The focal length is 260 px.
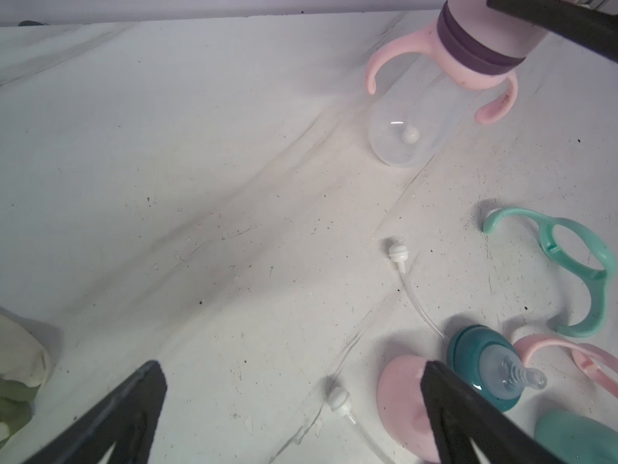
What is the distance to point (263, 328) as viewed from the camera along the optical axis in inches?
8.88

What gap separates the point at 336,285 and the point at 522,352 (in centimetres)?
17.9

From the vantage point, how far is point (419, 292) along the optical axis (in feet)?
0.872

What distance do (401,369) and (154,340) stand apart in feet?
0.663

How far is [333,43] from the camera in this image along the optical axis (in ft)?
1.150

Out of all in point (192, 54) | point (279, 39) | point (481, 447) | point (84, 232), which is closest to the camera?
point (481, 447)

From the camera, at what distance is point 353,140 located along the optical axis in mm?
308

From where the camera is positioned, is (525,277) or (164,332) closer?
(164,332)

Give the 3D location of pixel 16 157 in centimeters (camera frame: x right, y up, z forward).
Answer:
(-26.7, 6.3, 22.4)

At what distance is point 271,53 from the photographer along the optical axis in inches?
12.71

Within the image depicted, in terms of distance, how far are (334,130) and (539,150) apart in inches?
11.44

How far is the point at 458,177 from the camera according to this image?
0.323 metres

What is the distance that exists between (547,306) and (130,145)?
1.520 feet

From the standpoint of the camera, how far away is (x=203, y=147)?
10.46 inches

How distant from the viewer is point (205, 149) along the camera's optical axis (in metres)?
0.265

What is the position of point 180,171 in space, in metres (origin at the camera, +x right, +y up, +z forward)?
(-0.128, 0.057, 0.253)

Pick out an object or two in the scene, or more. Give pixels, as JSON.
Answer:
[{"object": "finished baby bottle", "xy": [415, 120]}]

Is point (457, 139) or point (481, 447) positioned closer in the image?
point (481, 447)
